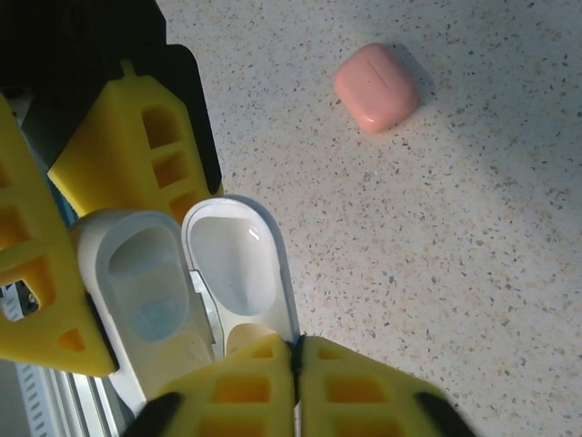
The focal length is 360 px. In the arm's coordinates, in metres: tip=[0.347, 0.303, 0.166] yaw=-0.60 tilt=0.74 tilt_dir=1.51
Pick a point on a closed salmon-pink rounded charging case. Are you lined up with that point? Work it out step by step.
Closed salmon-pink rounded charging case: pixel (376, 86)
Spot straight below the gripper: (398, 308)
Error right in the picture: about -0.002 m
Error up in the picture: about 0.145 m
Picture right, in the arm's axes = (cos(yaw), sin(yaw)) = (cos(-0.60), sin(-0.60)) = (0.825, -0.565)
Picture up, in the arm's axes = (-sin(yaw), cos(yaw)) = (0.565, 0.825)
Move = error right * picture right + error up * picture up = -0.002 * (0.825, -0.565) + 0.145 * (0.565, 0.825) = (0.080, 0.121) m
New position = tip + move = (0.347, 0.303) + (0.080, 0.121) = (0.427, 0.424) m
Distance to move = sqrt(0.080^2 + 0.121^2) = 0.145 m
Lined up (within 0.02 m)? 0.145 >= 0.02, so no
